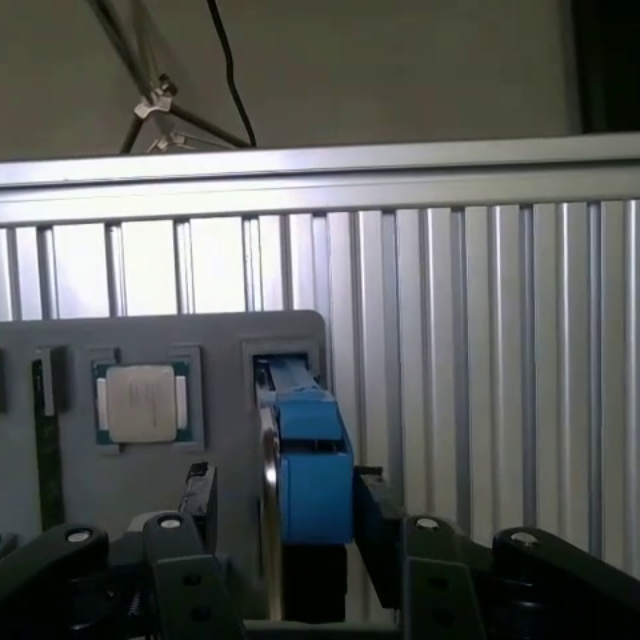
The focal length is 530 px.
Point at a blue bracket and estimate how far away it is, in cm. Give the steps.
Pixel: (316, 454)
Opposite edges: (280, 454), (349, 444)
Span in the image = √((349 − 280)² + (454 − 444)²) = 70 px
Actual span ≈ 2.1 cm
Distance = focal length × actual span ÷ span in the image = 530 × 2.1 ÷ 70 = 15.9 cm
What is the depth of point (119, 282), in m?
0.31
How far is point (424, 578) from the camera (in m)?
0.09
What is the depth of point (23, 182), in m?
0.30
